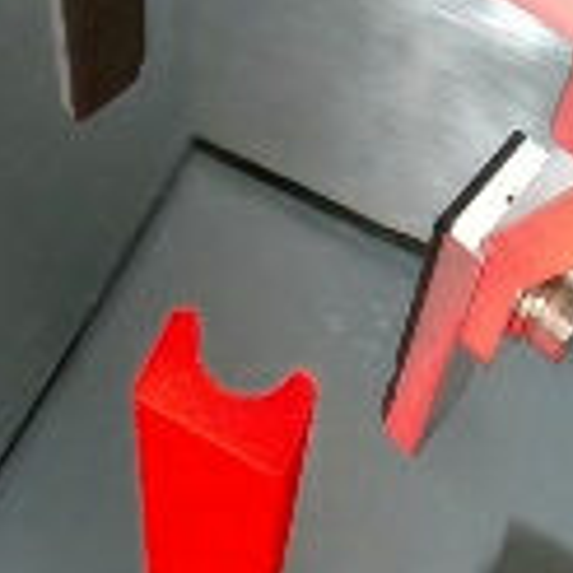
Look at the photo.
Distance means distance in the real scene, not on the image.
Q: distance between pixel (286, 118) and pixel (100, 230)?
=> 116 mm
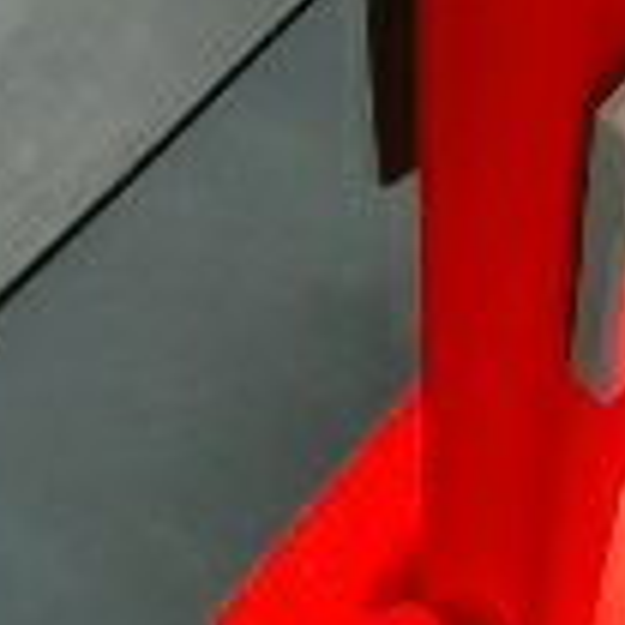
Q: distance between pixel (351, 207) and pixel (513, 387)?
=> 265 mm
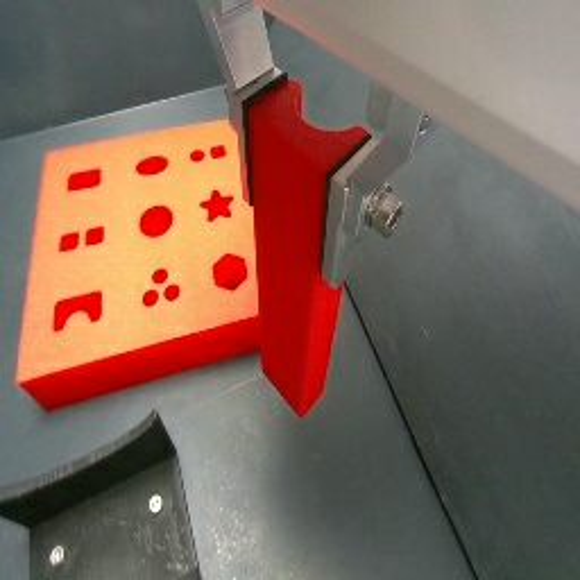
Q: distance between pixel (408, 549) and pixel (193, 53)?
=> 552 mm
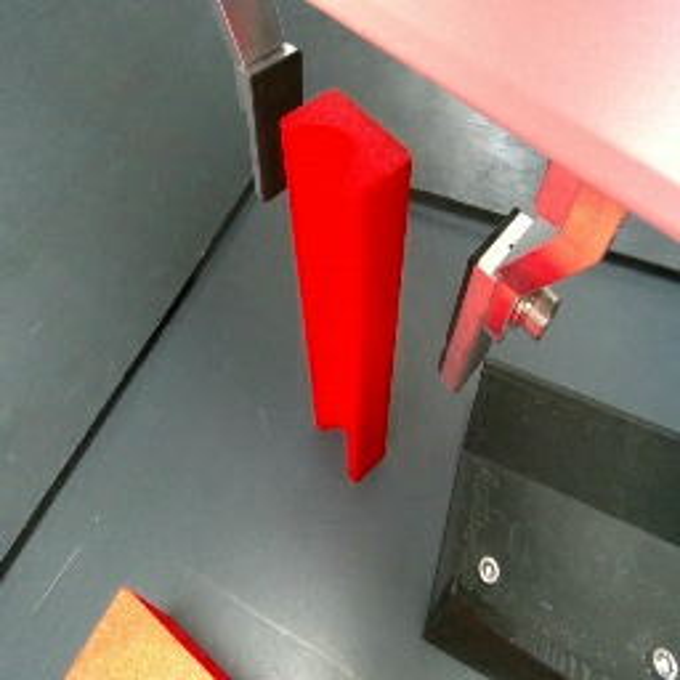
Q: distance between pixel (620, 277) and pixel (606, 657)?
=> 192 mm
